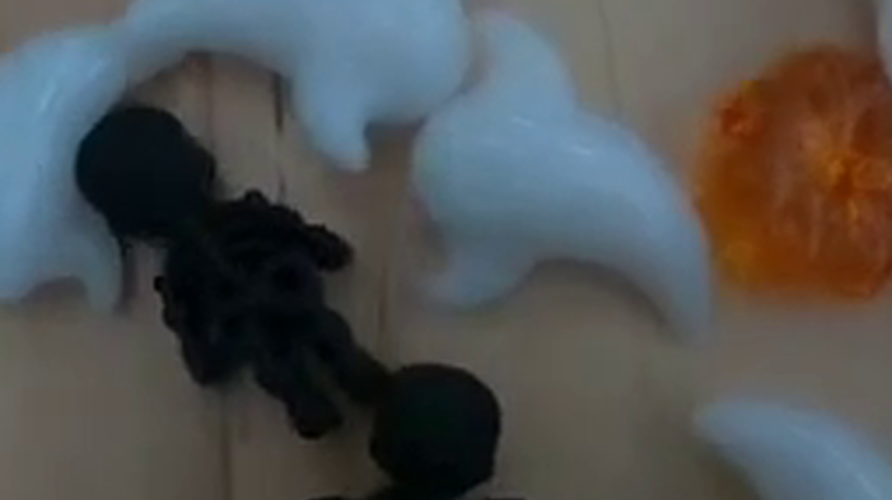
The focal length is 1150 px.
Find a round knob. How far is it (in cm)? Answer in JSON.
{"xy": [439, 431], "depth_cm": 9.9}
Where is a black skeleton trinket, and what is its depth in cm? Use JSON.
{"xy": [267, 291], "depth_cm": 10.1}
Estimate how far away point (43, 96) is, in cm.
10.4
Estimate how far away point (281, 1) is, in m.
0.102
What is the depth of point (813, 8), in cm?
10.8
